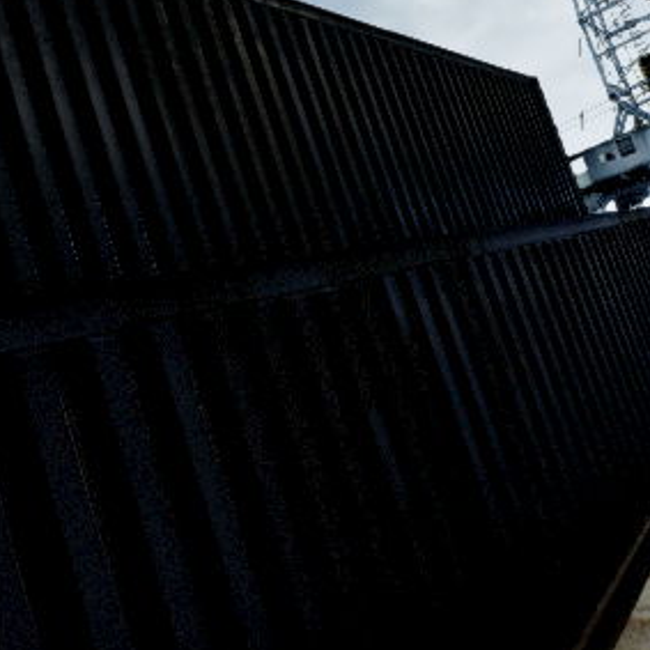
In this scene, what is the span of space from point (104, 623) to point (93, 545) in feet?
0.79

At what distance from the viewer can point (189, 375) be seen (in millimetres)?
2995

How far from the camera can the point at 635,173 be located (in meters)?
37.5

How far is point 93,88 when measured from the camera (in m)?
4.91

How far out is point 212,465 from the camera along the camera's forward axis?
2967 millimetres

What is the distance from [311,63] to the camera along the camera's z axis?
725cm

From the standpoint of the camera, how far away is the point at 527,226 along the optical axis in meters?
6.42

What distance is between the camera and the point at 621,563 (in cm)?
588

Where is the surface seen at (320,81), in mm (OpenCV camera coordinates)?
(-49, -2501, 7268)

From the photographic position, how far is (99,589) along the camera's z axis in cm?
247

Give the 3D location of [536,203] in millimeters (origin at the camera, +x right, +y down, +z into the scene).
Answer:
(3266, -1936, 11263)

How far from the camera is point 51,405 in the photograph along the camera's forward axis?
2496mm

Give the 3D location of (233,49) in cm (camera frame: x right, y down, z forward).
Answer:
(-81, -246, 629)
